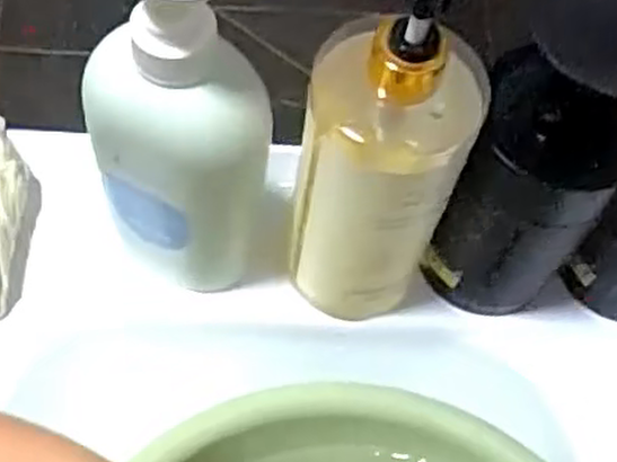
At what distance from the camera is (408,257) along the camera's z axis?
442 mm

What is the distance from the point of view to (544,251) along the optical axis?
47.4cm

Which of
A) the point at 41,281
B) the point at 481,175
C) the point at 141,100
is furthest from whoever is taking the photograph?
the point at 41,281

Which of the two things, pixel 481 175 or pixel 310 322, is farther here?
pixel 310 322

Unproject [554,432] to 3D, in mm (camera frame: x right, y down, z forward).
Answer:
(144, 118, 496)

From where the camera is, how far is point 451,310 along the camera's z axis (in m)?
0.500

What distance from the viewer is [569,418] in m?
0.496

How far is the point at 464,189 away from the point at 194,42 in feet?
0.563

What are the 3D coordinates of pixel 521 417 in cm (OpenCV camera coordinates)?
(12.5, 11.0, 49.7)

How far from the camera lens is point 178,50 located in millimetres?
345

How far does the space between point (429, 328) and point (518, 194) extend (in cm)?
9.8

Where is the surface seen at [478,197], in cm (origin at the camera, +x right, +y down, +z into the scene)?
(8.9, -1.7, 45.0)

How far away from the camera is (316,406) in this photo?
46.7 centimetres

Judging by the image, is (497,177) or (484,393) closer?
(497,177)

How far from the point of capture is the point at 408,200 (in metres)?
0.386

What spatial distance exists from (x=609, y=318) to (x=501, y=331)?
0.210 feet

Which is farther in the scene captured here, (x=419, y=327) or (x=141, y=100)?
(x=419, y=327)

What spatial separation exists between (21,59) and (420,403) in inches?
53.15

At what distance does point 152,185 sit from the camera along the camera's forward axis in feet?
1.343

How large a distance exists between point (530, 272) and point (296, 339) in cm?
13.9

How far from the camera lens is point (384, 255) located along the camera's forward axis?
43.2 centimetres

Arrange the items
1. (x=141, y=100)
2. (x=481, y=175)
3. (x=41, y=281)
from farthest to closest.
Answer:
(x=41, y=281) → (x=481, y=175) → (x=141, y=100)
